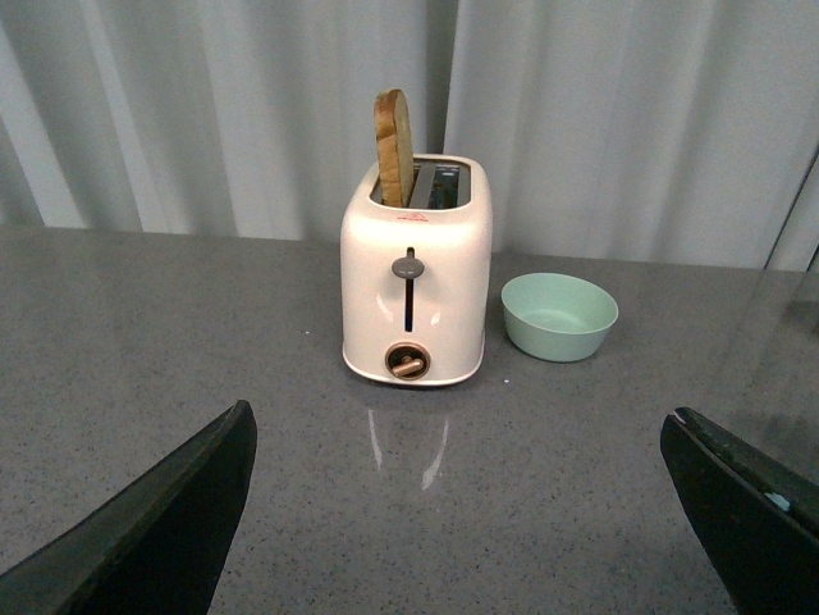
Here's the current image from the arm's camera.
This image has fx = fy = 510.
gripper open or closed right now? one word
Open
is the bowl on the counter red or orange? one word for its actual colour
Green
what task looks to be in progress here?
The robot seems to be handling bread at a toaster.
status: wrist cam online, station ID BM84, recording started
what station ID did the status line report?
Station ID BM84
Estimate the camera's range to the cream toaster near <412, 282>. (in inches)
15.7 inches.
